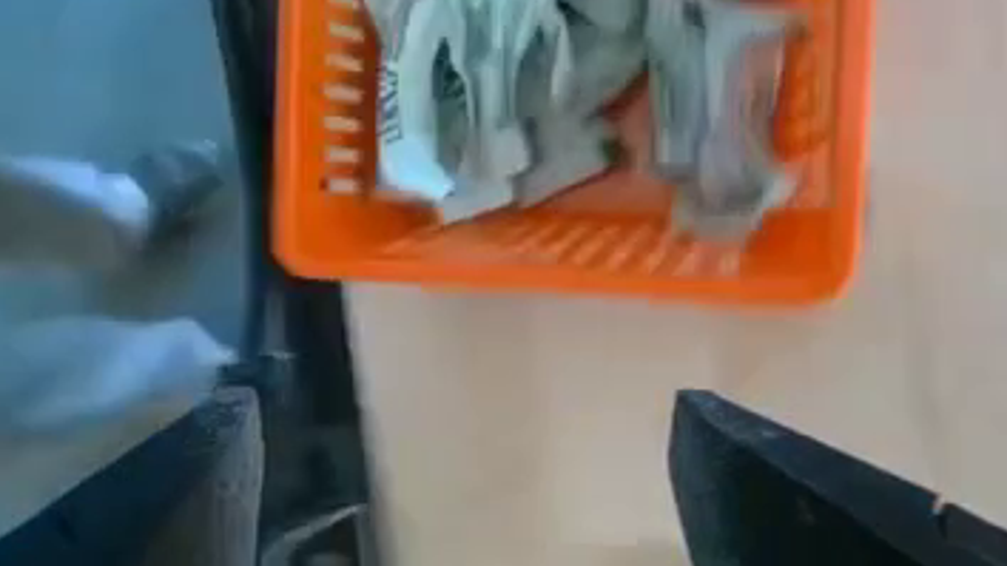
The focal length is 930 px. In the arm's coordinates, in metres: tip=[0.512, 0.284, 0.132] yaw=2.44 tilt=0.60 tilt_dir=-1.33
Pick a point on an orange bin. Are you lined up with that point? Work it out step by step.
Orange bin: at (587, 246)
Going straight down, the gripper lands at: (688, 334)
Error right in the picture ≈ -0.015 m
Error up in the picture ≈ 0.021 m
Picture right, in the arm's axes = (cos(yaw), sin(yaw)) = (cos(2.44), sin(2.44)) = (-0.764, 0.645)
Picture up, in the arm's axes = (-sin(yaw), cos(yaw)) = (-0.645, -0.764)
Move = error right × picture right + error up × picture up = -0.015 × (-0.764, 0.645) + 0.021 × (-0.645, -0.764) = (-0.002, -0.026) m
Target = tip + move = (0.512, 0.284) + (-0.002, -0.026) = (0.510, 0.258) m
Distance to move = √((-0.002)² + (-0.026)²) = 0.026 m
Lined up (within 0.02 m)? 0.026 ≥ 0.02, so no
